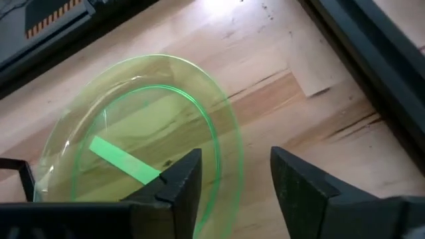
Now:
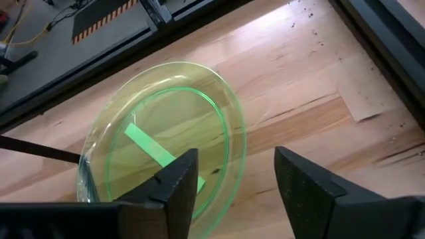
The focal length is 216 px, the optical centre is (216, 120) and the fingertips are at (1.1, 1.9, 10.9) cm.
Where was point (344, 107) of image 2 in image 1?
[295, 83]
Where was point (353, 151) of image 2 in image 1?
[305, 129]
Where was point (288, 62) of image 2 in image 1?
[238, 39]
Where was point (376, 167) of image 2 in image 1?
[327, 143]
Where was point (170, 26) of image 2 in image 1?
[109, 7]
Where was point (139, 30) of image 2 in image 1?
[77, 13]
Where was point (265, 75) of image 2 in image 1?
[215, 55]
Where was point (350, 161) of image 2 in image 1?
[303, 139]
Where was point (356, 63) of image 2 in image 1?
[306, 36]
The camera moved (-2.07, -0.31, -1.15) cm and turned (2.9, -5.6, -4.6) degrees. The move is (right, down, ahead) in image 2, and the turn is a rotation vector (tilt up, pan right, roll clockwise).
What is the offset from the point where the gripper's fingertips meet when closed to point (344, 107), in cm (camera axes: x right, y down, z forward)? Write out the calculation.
In image 1: (295, 83)
Lens distortion: small
Corrected for the turn = (295, 83) rotated by (-2.9, 5.6, 4.6) degrees = (322, 100)
Disparity in x = 322 - 344 = -22 px
Pixels from centre = 322 - 216 = 106 px
Depth = (focal length * move right - pixels from centre * move ahead) / disparity = (216 * (-2.07) - 106 * (-1.15)) / (-22) = (-447.12 - (-121.9)) / (-22) = -325.22 / (-22) = 14.8 cm
Right of the camera = (x - centre x) * depth / focal length = (344 - 216) * 14.8 / 216 = 8.8 cm
Down from the camera = (y - centre y) * depth / focal length = (107 - 120) * 14.8 / 216 = -0.9 cm
From the fingertips = (right, down, depth) - fingertips = (8.8, -0.9, 14.8) - (1.1, 1.9, 10.9) = (7.7, -2.8, 3.9) cm
Between the fingers? no
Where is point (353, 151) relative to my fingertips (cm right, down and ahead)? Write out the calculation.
In image 1: (305, 129)
Lens distortion: small
Corrected for the turn = (305, 129) rotated by (-2.9, 5.6, 4.6) degrees = (330, 149)
Disparity in x = 330 - 353 = -23 px
Pixels from centre = 330 - 216 = 114 px
Depth = (focal length * move right - pixels from centre * move ahead) / disparity = (216 * (-2.07) - 114 * (-1.15)) / (-23) = (-447.12 - (-131.1)) / (-23) = -316.02 / (-23) = 13.7 cm
Right of the camera = (x - centre x) * depth / focal length = (353 - 216) * 13.7 / 216 = 8.7 cm
Down from the camera = (y - centre y) * depth / focal length = (151 - 120) * 13.7 / 216 = 2.0 cm
From the fingertips = (right, down, depth) - fingertips = (8.7, 2.0, 13.7) - (1.1, 1.9, 10.9) = (7.6, 0.1, 2.8) cm
Between the fingers? no
